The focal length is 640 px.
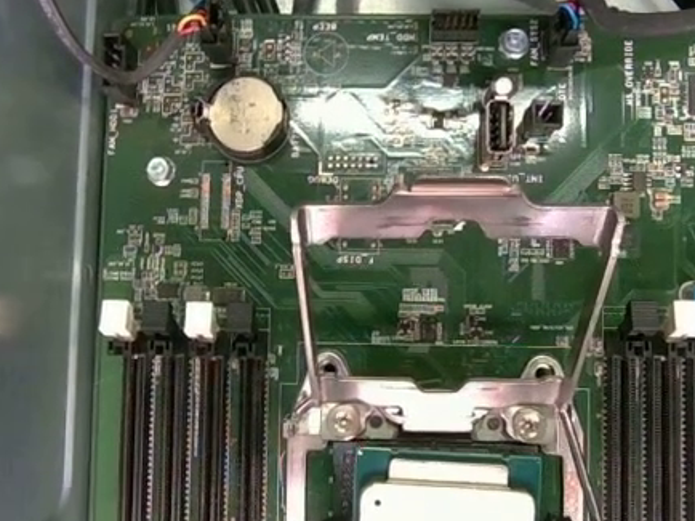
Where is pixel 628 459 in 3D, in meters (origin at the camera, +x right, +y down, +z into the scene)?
(0.071, 0.050, 0.154)

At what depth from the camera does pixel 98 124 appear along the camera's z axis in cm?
17.5

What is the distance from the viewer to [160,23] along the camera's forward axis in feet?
0.591

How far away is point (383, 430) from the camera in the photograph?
0.520 ft

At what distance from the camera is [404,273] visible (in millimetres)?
166

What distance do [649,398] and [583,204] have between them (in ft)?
0.173

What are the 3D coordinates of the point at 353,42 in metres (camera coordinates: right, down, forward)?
(0.002, -0.059, 0.175)

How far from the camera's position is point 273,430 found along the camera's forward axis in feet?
0.535

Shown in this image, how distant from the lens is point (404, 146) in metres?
0.170

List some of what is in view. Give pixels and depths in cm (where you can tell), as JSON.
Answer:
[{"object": "round silvery coin battery", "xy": [249, 116], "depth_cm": 16.9}, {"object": "cpu cover", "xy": [453, 210]}, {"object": "green circuit board", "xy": [404, 298], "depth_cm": 16.6}]

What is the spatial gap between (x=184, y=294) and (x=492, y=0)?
0.396 feet

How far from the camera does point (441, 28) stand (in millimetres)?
171

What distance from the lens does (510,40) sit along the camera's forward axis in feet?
0.559

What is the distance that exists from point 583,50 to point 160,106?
115mm

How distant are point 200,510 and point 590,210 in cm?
12.7
